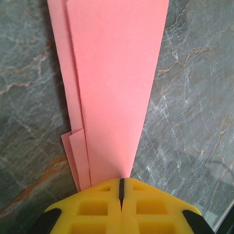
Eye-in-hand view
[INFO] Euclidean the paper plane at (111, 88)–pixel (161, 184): 8.2 centimetres
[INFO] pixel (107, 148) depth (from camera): 8.0 centimetres
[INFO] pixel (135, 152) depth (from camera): 9.4 centimetres
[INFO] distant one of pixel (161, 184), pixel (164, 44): pixel (161, 184)
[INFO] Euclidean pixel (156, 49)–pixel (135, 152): 4.9 centimetres
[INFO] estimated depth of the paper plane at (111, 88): 7.3 centimetres
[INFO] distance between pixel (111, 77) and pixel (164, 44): 4.0 centimetres
